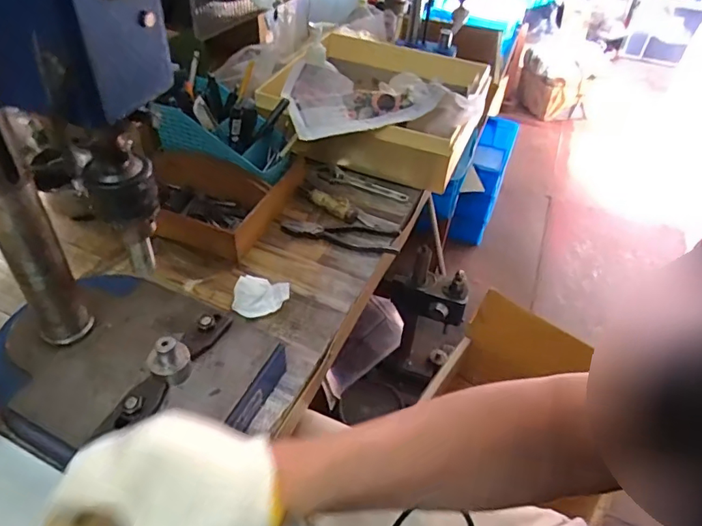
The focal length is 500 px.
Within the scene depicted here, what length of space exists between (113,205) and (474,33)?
144.9 cm

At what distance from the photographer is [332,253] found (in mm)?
651

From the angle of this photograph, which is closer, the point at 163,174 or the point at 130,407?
the point at 130,407

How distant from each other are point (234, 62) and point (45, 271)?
1.590ft

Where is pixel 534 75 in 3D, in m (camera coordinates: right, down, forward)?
(0.877, -0.898, 2.393)

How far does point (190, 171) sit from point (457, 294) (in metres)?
0.64

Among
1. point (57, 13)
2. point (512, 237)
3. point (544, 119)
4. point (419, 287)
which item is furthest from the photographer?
point (544, 119)

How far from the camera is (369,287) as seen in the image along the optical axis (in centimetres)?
62.2

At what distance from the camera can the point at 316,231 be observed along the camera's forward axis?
67.1cm

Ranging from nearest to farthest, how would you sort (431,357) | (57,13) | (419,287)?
(57,13) → (419,287) → (431,357)

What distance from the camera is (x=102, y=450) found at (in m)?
0.32

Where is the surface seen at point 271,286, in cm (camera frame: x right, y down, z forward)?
(-9.2, 2.7, 58.5)

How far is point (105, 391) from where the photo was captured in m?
0.45

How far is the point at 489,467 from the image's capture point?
379 millimetres

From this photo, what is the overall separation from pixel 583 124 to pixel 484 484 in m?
2.40

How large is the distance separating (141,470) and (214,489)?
4.5 centimetres

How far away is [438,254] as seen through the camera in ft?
3.74

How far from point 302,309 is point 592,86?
2.35 m

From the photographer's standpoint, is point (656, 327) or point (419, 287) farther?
point (656, 327)

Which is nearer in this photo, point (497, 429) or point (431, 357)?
point (497, 429)

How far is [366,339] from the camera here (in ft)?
4.28

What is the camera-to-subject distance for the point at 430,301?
1109mm

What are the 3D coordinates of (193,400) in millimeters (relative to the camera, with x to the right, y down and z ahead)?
(-138, 120, 445)
